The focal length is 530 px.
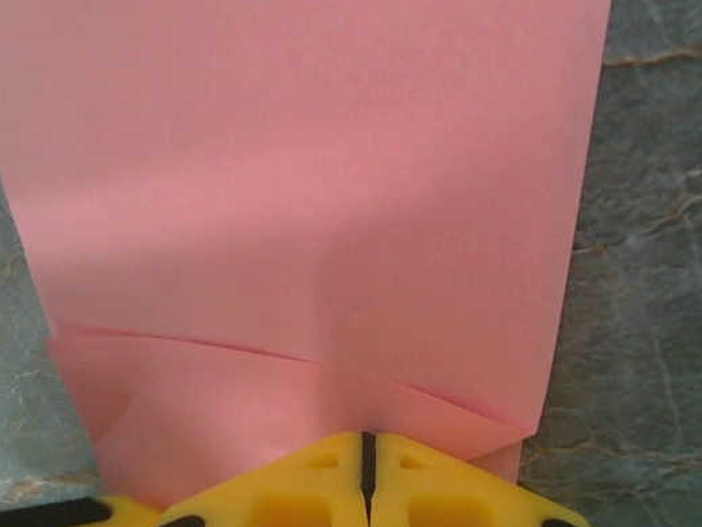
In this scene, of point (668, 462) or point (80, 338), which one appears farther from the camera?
point (80, 338)

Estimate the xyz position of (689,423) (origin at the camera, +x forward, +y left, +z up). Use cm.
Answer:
(6.7, -4.4, -2.1)

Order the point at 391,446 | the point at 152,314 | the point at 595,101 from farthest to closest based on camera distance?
the point at 152,314 > the point at 391,446 > the point at 595,101

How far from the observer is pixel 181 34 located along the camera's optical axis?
79mm

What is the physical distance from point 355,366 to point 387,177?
3.2 cm

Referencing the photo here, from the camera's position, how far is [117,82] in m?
0.086

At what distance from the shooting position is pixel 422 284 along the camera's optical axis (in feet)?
0.247

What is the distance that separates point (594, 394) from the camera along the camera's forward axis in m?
0.072

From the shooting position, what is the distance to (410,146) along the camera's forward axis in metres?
0.069

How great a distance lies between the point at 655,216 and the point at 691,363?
20mm

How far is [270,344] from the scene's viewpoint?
92 mm

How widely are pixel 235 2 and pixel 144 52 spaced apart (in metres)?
0.019

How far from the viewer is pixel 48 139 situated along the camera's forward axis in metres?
0.099

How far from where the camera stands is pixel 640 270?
64mm

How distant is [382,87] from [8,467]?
0.168 m

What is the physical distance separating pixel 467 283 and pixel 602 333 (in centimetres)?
1.9

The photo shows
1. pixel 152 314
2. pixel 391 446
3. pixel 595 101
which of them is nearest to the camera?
pixel 595 101

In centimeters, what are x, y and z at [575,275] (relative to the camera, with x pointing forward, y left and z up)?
(6.7, -2.9, -0.1)

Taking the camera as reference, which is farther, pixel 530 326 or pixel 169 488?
pixel 169 488

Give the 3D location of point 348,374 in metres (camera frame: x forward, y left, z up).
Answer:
(0.087, 0.000, -0.018)

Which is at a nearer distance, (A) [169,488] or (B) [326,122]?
(B) [326,122]

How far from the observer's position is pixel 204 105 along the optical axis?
8.1 cm

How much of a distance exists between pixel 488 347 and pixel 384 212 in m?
0.024
